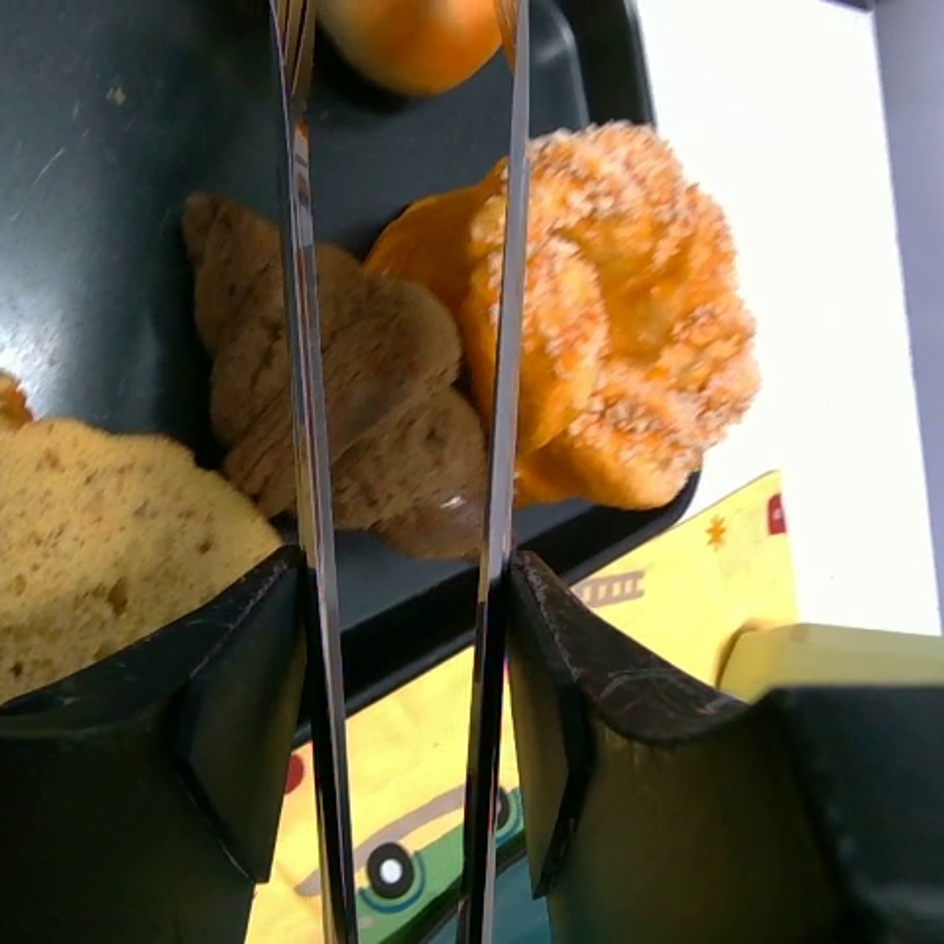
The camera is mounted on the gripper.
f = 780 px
Query: To stack the large seeded orange pastry at pixel (x=638, y=372) on top of the bread at pixel (x=4, y=549), which way across the picture must the large seeded orange pastry at pixel (x=638, y=372) be moved, right or left?
Result: left
Query: If you cropped inward from the right edge of this photo, which would be cut off first, the large seeded orange pastry at pixel (x=638, y=372) or the bread at pixel (x=4, y=549)?
Result: the large seeded orange pastry
